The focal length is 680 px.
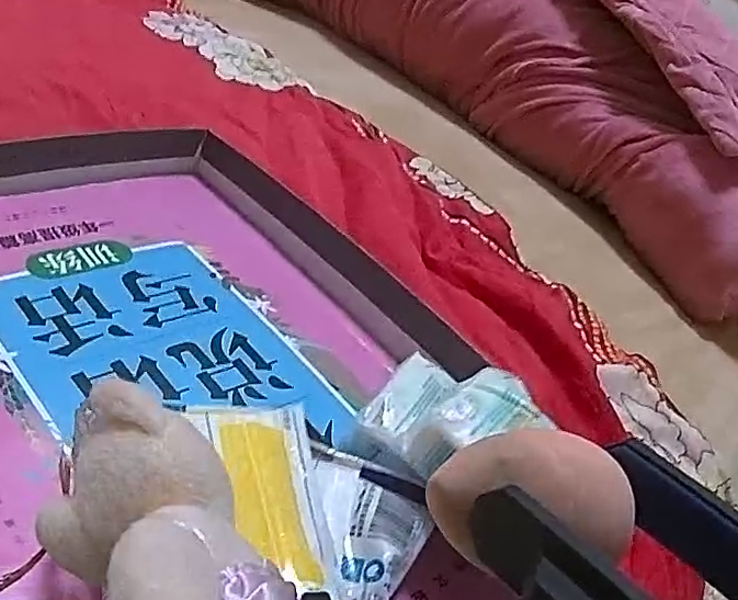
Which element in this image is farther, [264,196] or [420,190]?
[420,190]

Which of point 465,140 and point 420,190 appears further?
point 465,140

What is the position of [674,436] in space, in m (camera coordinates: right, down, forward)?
(0.197, 0.075, 0.391)

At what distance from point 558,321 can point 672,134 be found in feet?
1.034

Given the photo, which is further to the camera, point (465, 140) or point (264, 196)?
point (465, 140)

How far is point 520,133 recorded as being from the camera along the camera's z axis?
0.693 meters

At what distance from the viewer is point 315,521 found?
174mm

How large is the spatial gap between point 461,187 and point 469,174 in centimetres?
8.4

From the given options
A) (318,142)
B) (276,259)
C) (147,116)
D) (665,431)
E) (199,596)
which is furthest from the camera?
(318,142)

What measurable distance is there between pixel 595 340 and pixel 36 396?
1.128 feet

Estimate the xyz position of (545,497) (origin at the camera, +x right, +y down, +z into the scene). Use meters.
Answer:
(0.041, 0.042, 0.143)

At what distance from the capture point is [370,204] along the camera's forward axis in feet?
1.366

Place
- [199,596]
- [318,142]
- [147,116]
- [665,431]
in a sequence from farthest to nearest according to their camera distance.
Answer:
[318,142], [147,116], [665,431], [199,596]

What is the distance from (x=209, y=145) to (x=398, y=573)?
27.2 cm

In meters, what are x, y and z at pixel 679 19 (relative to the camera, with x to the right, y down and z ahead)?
(0.322, -0.293, 0.591)

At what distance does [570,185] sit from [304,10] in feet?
1.595

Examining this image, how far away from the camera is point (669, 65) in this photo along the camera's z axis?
0.572 meters

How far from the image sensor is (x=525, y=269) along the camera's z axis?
19.14 inches

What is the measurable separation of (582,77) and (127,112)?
44.7cm

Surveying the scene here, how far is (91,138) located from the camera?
326 mm

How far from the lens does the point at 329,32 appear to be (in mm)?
902

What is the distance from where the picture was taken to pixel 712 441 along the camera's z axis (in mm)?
416

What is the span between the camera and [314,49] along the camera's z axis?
30.81 inches
